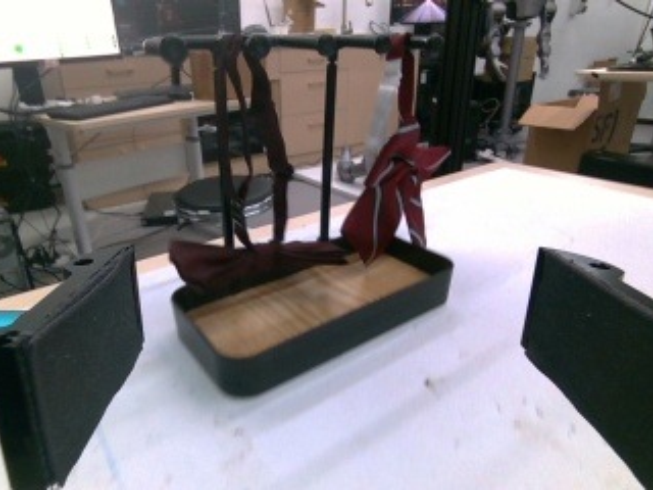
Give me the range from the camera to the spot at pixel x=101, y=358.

approx. 7.5 centimeters

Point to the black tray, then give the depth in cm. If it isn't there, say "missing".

x=315, y=329, 26.7 centimeters

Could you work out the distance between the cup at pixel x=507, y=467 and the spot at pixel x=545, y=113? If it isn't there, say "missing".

missing

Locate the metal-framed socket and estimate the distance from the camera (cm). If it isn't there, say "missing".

missing

